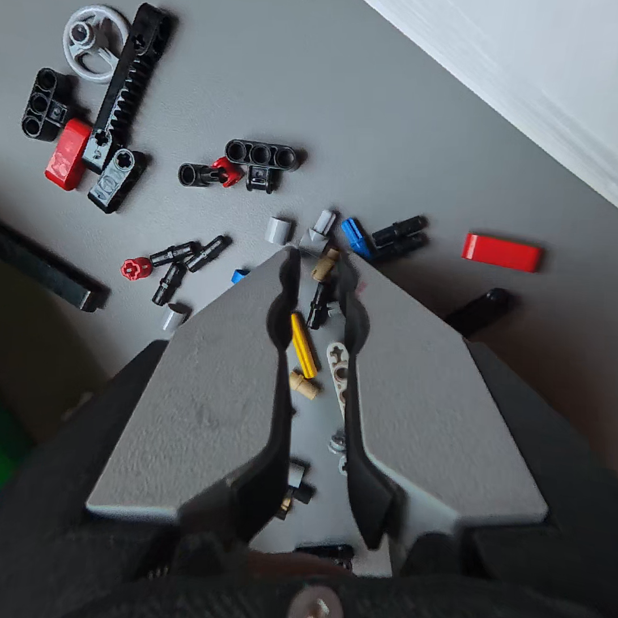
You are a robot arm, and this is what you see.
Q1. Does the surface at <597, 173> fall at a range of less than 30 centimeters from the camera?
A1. Yes.

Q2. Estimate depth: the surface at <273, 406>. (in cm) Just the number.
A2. 8.1

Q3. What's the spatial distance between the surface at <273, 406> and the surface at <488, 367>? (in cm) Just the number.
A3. 4.2

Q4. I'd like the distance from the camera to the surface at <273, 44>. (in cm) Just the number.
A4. 14.4

